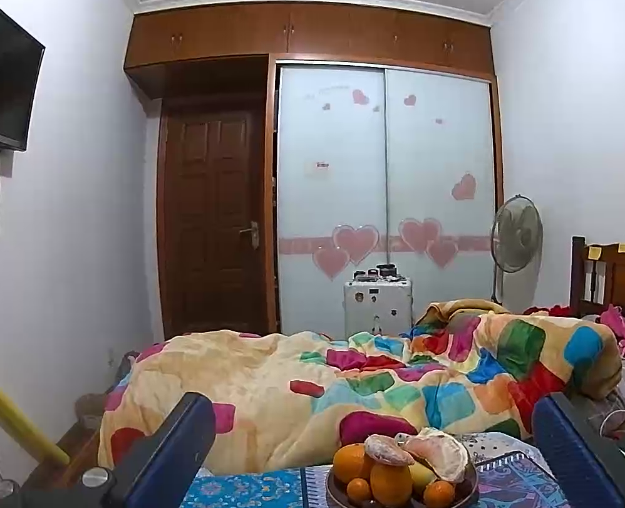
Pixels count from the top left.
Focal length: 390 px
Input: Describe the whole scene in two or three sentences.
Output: A bedroom with pale walls has a bed covered by a rumpled, multicoloured quilt, with a plate of fruit in front of it. Behind the bed are a dark wooden door, a wardrobe with heart-decorated sliding doors, a white case and a fan. Two dark blue gripper fingers reach in from the bottom of the view, and part of a dark screen shows on the left wall.
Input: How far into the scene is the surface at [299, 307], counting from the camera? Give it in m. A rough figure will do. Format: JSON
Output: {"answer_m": 2.3}
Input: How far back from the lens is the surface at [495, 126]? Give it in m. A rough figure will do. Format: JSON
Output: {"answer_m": 2.3}
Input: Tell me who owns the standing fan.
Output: I can't tell from the photo who owns the fan.
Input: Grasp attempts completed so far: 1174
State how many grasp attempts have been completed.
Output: 1174 grasp attempts
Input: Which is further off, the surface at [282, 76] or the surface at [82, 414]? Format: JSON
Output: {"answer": "surface at [282, 76]"}
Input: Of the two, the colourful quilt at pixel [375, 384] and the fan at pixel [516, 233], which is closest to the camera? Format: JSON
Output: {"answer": "colourful quilt"}
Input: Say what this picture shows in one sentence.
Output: It shows a bedroom with a colourful quilt on a bed and a plate of fruit in the foreground, seen between two dark blue gripper fingers.
